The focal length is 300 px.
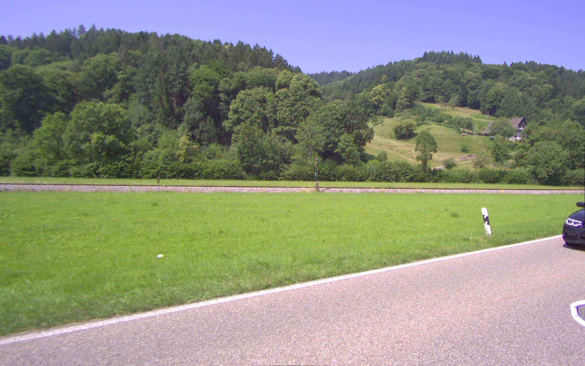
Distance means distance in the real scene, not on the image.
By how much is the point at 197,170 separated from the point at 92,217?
58.8 meters

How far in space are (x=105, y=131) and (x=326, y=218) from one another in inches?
2741

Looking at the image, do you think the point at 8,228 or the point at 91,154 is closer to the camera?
the point at 8,228

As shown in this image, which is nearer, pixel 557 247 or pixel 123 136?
pixel 557 247

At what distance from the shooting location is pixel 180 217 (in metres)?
15.0

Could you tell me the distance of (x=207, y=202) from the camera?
23.3 metres

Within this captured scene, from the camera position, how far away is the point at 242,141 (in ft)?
241

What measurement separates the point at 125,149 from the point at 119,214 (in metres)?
66.7

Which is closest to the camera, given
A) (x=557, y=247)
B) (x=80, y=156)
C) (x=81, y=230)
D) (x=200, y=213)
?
(x=557, y=247)

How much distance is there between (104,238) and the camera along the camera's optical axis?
9.90 meters

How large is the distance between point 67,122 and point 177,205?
212ft

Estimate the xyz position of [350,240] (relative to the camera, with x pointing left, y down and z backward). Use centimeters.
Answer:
(-192, 183, -1029)

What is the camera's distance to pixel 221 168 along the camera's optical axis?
72.6 m

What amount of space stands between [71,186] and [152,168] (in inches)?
1159

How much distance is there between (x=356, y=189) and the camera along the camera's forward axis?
45041mm

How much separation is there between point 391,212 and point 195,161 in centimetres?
6127

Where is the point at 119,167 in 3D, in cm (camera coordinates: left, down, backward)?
(3960, -390, -6785)

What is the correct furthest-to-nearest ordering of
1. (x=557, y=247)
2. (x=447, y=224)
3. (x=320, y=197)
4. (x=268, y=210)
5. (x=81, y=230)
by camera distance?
(x=320, y=197)
(x=268, y=210)
(x=447, y=224)
(x=81, y=230)
(x=557, y=247)

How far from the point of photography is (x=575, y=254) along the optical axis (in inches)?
261

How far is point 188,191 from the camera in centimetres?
3610

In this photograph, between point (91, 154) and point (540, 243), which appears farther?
point (91, 154)

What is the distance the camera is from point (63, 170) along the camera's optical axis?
67879 mm

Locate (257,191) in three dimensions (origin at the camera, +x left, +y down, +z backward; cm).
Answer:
(451, 77, -3633)
